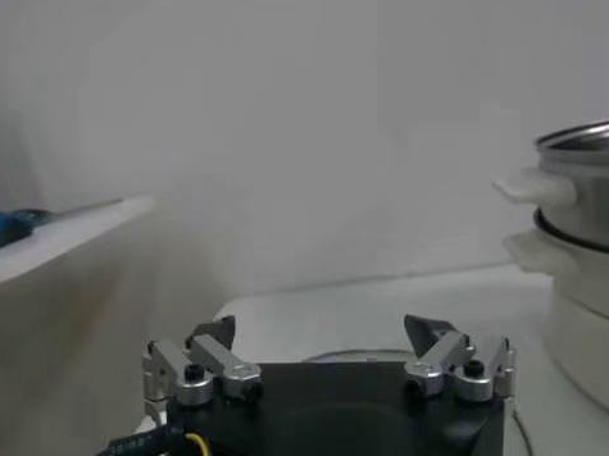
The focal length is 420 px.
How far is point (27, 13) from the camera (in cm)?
69.0
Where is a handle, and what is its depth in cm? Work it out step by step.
Pixel: (532, 186)
Opposite edges: (495, 181), (574, 191)
Apparent size = sqrt((574 - 495)**2 + (191 - 181)**2) = 80 px
Physical size ~ 6.7 cm
Distance = focal length * physical size / apparent size = 420 * 6.7 / 80 = 35.2 cm
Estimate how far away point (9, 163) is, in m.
0.759
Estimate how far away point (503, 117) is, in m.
0.632
